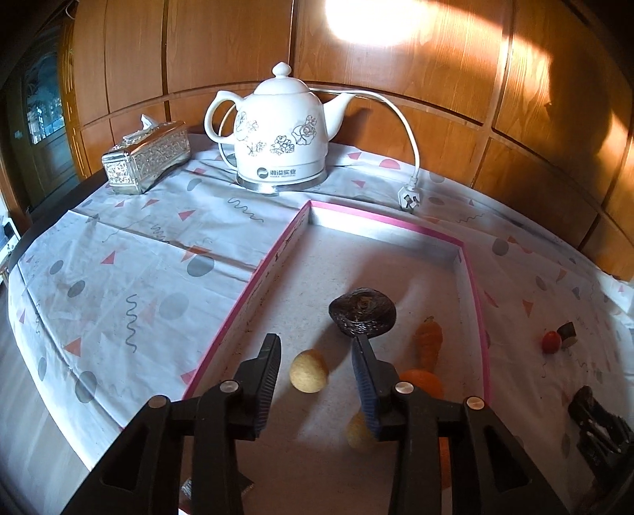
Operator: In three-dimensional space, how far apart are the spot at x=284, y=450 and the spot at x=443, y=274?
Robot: 8.9 inches
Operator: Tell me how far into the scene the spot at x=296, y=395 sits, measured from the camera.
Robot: 5.9 inches
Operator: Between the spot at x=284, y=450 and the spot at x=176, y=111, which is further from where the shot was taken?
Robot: the spot at x=176, y=111
